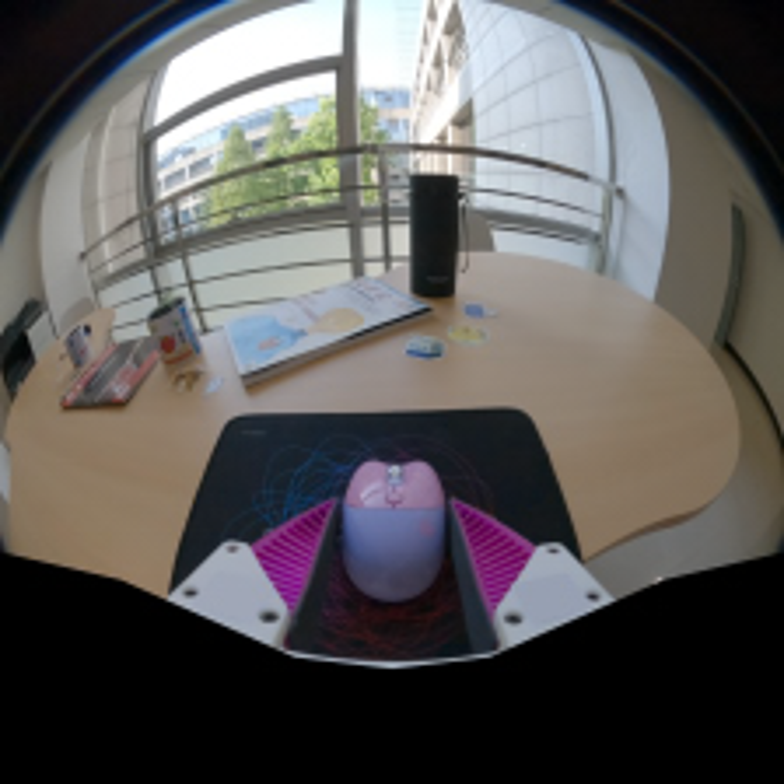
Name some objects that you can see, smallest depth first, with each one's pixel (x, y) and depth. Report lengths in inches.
1. pink and purple computer mouse: [393, 516]; 6.2 in
2. black mouse pad: [264, 470]; 9.2 in
3. mug: [173, 327]; 13.2 in
4. small sticker: [425, 348]; 14.8 in
5. white book: [267, 341]; 15.0 in
6. black cylindrical speaker: [432, 197]; 15.5 in
7. small sticker: [460, 334]; 15.8 in
8. small sticker: [474, 309]; 18.3 in

